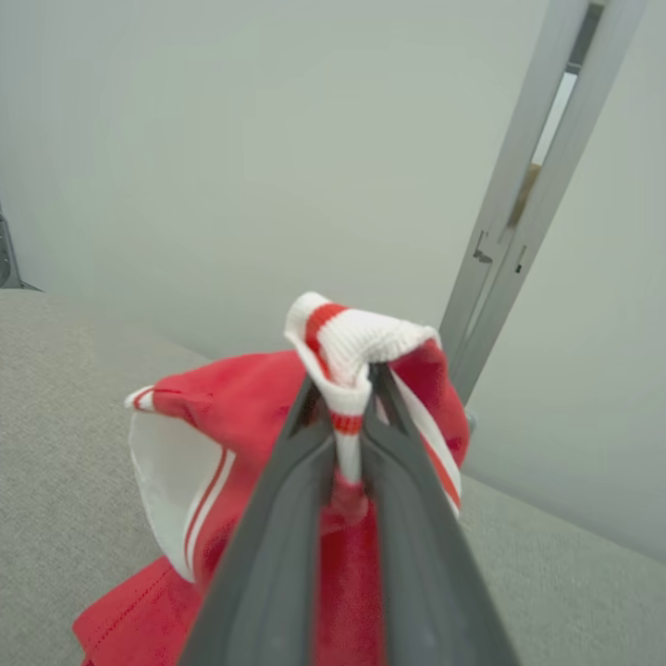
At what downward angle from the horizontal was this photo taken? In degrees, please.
32
